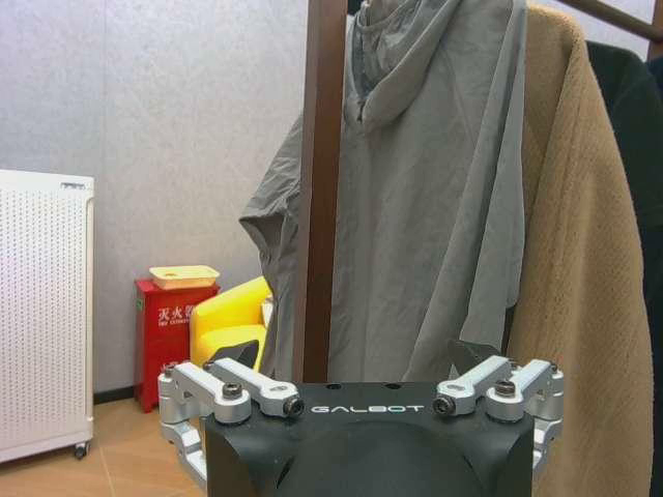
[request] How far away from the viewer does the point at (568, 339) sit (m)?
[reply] 0.37 m.
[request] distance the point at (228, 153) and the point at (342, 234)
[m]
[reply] 1.51 m.
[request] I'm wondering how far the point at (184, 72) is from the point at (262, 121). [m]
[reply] 0.42 m.
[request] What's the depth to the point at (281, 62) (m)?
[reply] 2.07 m.
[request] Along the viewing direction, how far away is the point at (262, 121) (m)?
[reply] 2.05 m.
